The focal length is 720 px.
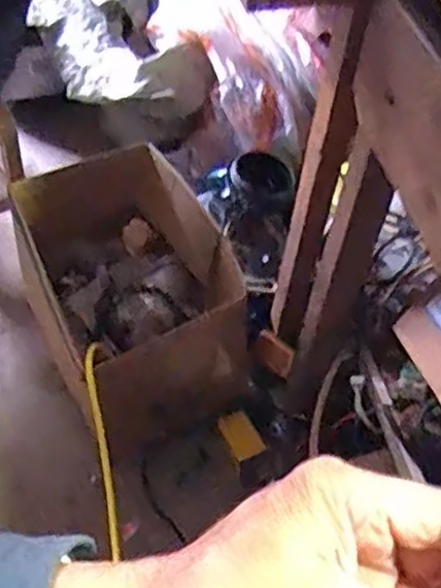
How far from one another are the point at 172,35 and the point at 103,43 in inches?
5.49

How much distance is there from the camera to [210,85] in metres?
1.390

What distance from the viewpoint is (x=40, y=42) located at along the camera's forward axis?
1.380 m

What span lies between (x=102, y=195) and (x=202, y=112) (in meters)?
0.378

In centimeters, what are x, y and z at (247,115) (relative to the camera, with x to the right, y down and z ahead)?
(5.0, -33.1, 132.0)

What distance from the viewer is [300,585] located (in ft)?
0.796

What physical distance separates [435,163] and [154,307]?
0.650 m

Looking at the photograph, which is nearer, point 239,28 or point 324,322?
point 324,322

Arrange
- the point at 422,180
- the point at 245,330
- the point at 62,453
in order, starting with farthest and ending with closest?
the point at 245,330 → the point at 62,453 → the point at 422,180

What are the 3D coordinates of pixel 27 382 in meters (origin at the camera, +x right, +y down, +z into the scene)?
(-0.310, 0.140, 1.192)

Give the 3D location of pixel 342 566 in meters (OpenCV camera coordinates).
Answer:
(0.042, 0.094, 0.255)

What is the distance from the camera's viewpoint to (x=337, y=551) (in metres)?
0.255

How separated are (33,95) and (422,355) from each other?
1.033m

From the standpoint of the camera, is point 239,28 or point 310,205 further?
point 239,28

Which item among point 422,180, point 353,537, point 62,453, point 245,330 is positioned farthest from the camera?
point 245,330

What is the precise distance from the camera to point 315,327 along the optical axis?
964mm

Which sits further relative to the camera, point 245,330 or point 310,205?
point 245,330

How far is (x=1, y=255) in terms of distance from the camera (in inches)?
51.45

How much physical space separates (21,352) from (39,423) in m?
0.143

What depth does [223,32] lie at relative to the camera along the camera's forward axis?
1306 mm

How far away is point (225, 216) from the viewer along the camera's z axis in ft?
4.236

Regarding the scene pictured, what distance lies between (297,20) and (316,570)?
1.253m

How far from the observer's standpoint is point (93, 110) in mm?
1375
